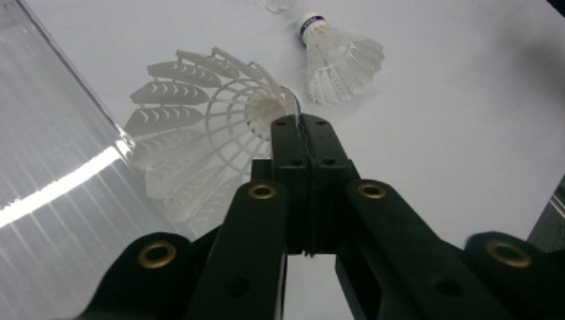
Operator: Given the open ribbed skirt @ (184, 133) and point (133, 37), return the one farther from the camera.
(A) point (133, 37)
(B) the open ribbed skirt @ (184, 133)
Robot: (A)
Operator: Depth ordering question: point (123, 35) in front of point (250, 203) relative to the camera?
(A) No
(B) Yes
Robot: (A)
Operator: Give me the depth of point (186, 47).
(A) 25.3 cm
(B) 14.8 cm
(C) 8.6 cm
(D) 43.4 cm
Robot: (A)
